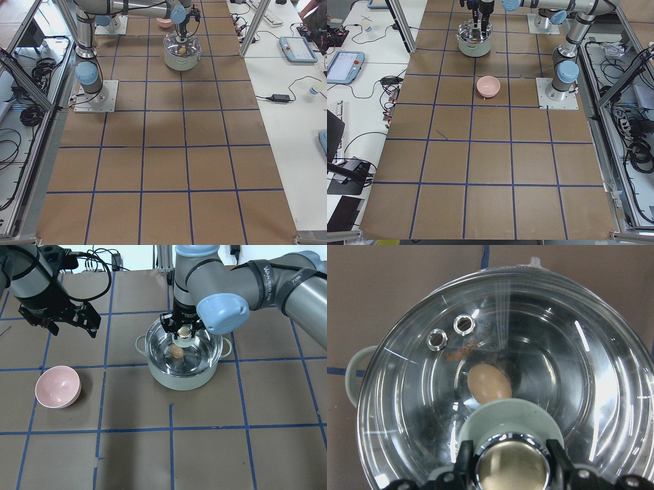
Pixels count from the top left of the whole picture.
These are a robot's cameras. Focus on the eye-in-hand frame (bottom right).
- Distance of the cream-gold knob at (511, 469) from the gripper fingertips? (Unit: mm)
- 34 mm
